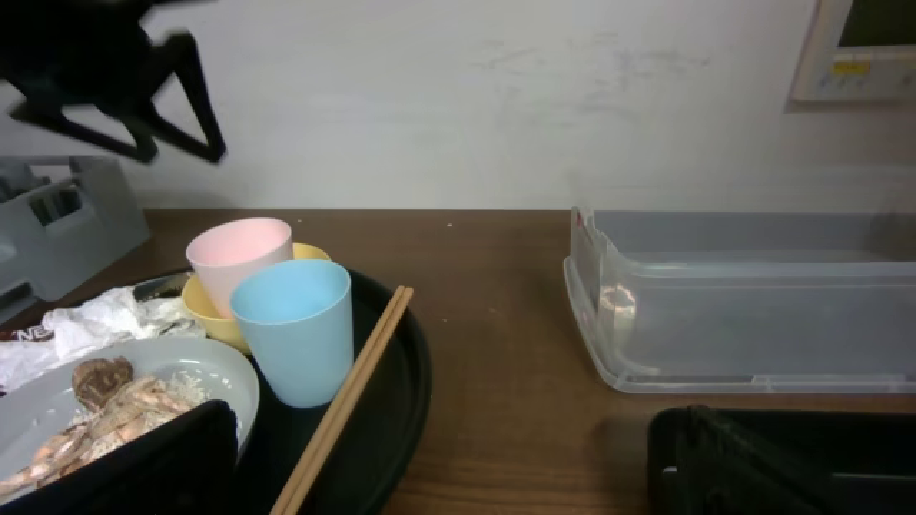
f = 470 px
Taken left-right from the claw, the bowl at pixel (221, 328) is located 178 millimeters to the left.
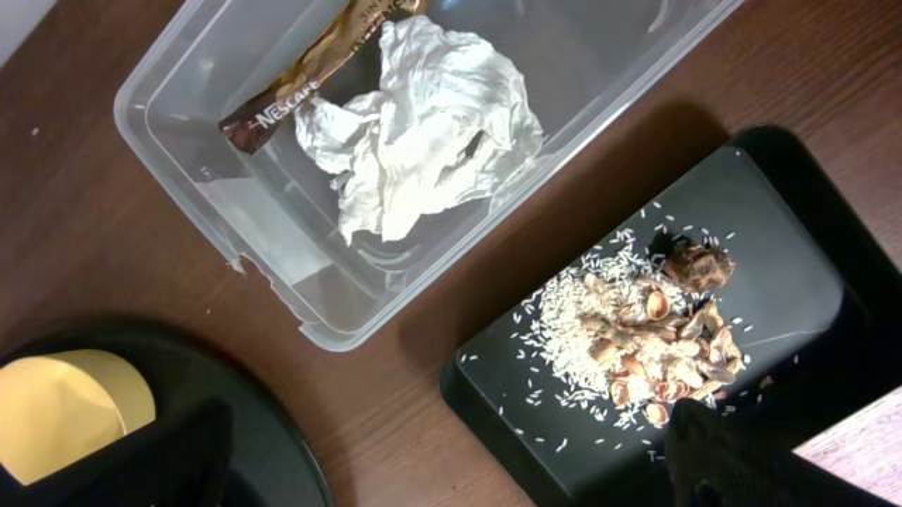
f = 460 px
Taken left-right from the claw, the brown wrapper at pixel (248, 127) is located 132 millimeters to the left.
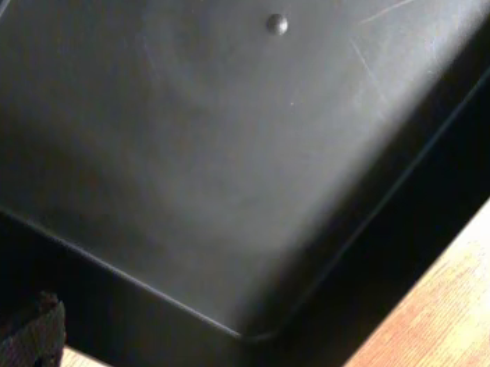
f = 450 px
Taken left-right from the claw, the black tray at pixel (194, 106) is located 33 millimeters to the left.
